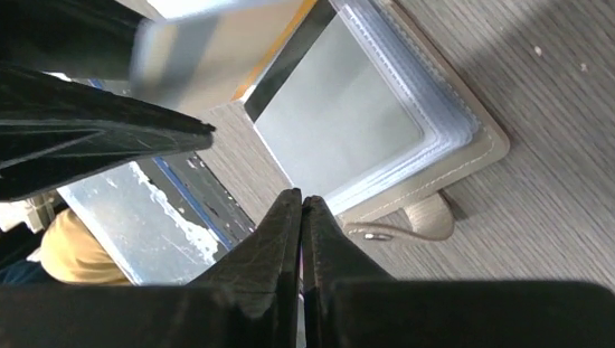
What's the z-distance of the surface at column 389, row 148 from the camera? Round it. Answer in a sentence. The camera sees the surface at column 389, row 148 at a depth of 17 centimeters.
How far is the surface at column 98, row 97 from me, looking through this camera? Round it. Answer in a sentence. Along the camera's viewing axis, the surface at column 98, row 97 is 14 centimeters out.
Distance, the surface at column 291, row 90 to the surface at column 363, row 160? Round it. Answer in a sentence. The estimated distance from the surface at column 363, row 160 to the surface at column 291, row 90 is 4 centimeters.
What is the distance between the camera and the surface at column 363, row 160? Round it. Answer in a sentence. In camera coordinates, the surface at column 363, row 160 has a depth of 18 centimeters.
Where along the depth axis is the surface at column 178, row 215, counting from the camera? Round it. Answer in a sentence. In camera coordinates, the surface at column 178, row 215 has a depth of 41 centimeters.
